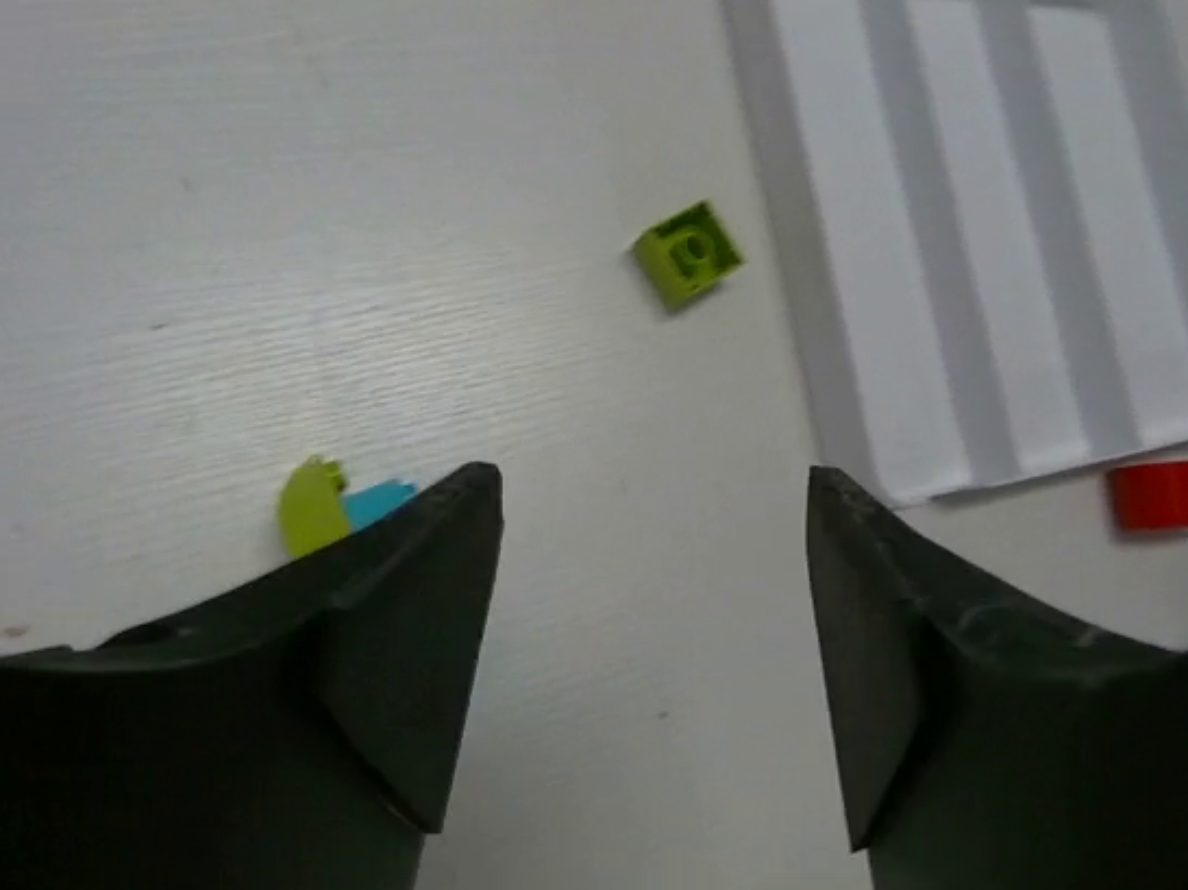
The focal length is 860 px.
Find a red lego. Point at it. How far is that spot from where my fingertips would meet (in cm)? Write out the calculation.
Where the fingertips would meet: at (648, 485), depth ≈ 14.9 cm
Red lego: at (1171, 495), depth ≈ 41.1 cm
Ahead = object depth − fingertip depth = 41.1 − 14.9 = 26.2 cm
Right of the fingertips ≈ 24.4 cm
Down from the fingertips ≈ 3.5 cm
Straight-line distance = √(ahead² + right² + down²) = √(26.2² + 24.4² + 3.5²) = 36.0 cm
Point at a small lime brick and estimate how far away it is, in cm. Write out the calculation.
Location: (688, 251)
Edge pixels: (649, 278), (723, 230)
Span in pixels = √((723 − 649)² + (278 − 230)²) = 88 px
Real span ≈ 3.7 cm
Depth = focal length × real span / span in pixels = 860 × 3.7 / 88 = 36.2 cm
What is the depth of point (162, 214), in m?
0.29
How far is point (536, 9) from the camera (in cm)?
36.2
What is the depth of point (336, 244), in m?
0.31
